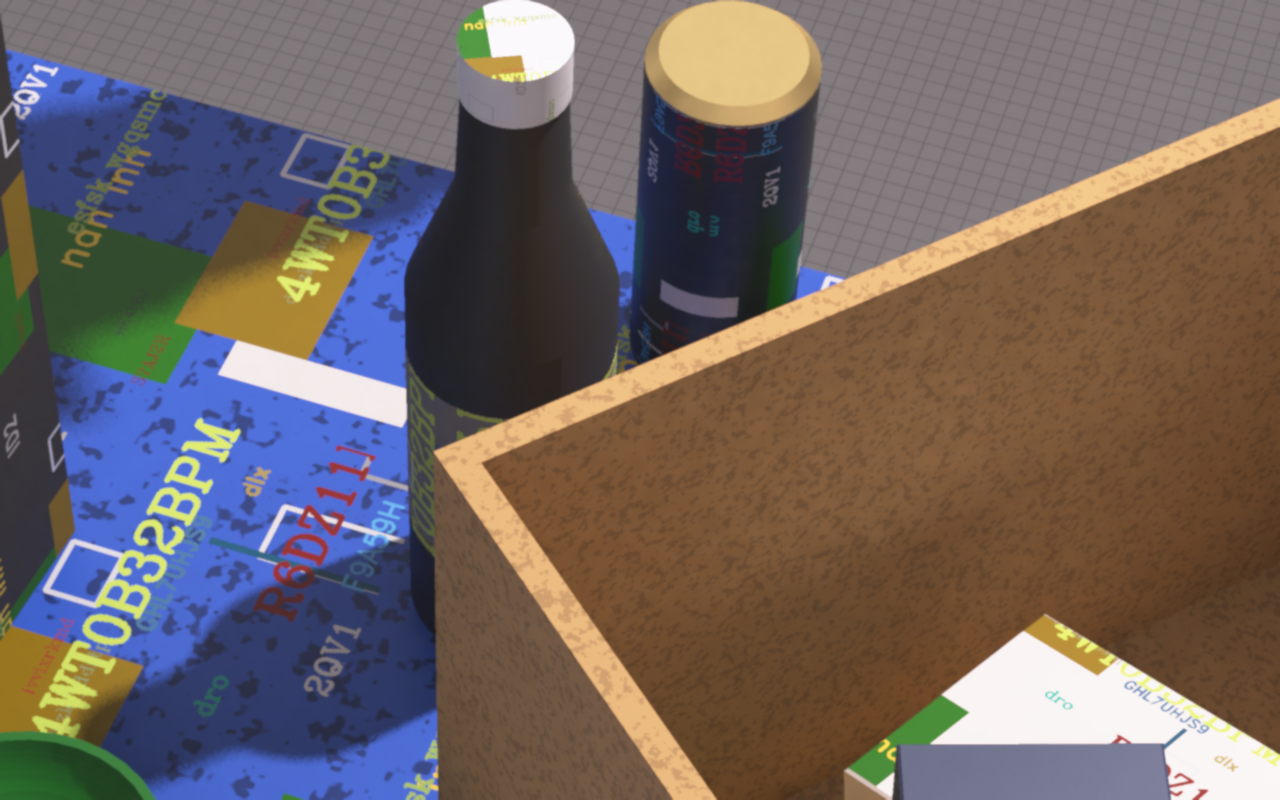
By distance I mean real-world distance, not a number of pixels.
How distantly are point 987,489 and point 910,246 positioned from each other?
43.04 inches

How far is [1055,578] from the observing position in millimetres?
982

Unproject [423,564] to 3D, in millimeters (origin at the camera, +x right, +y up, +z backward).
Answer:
(-65, -49, -1007)

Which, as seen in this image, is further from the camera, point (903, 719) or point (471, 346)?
point (903, 719)

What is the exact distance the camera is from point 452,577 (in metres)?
0.815

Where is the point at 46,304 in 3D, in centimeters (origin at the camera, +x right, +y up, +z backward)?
(-19.5, 3.1, -110.8)

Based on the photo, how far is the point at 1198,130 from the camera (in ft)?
6.830

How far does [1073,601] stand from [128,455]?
30.1cm

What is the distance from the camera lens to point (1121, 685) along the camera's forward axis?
2.890ft

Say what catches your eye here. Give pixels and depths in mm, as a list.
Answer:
- can (720,172): 1006 mm

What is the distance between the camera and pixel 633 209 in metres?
2.020

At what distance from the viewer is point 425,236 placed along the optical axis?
3.028 feet

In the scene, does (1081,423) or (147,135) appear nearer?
(1081,423)

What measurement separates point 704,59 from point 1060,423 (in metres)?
0.166

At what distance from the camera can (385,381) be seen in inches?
42.99

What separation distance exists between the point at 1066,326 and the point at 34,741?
319 millimetres

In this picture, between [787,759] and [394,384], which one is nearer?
[787,759]

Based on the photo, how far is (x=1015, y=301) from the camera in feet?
2.832
